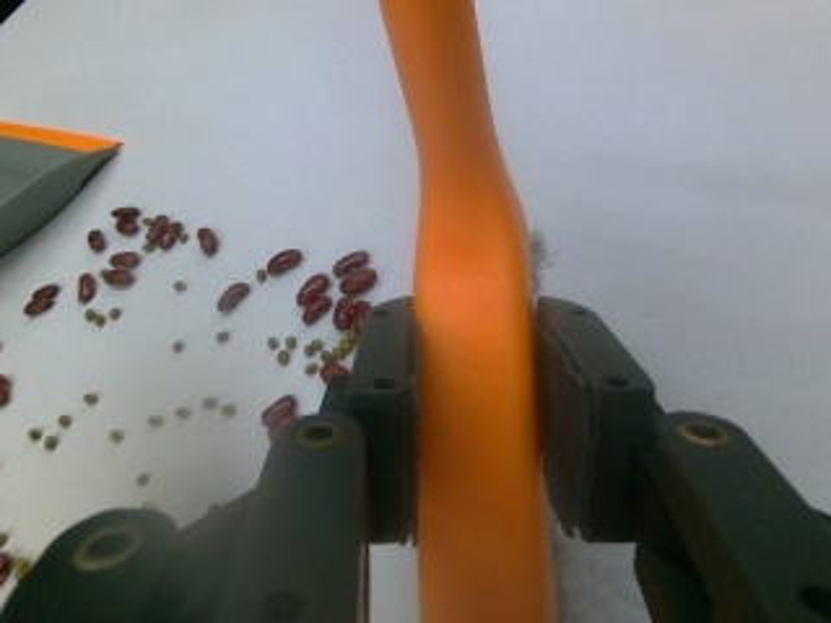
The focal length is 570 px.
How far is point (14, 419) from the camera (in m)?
0.251
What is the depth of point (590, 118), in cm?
24.5
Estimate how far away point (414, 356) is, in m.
0.090
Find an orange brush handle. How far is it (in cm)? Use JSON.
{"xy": [484, 556], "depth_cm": 8.4}
